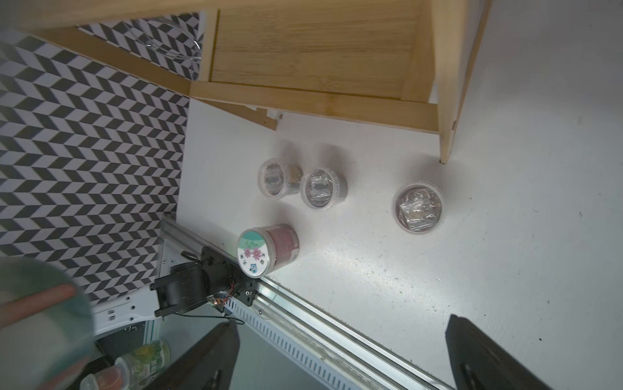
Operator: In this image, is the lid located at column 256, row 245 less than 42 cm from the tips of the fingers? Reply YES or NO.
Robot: YES
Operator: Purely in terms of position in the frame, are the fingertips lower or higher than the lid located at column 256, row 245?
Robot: lower
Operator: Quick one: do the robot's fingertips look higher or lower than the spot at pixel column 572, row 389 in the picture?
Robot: higher
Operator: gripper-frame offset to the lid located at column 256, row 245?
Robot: left by 12.7 cm, then down by 13.9 cm, then forward by 24.1 cm
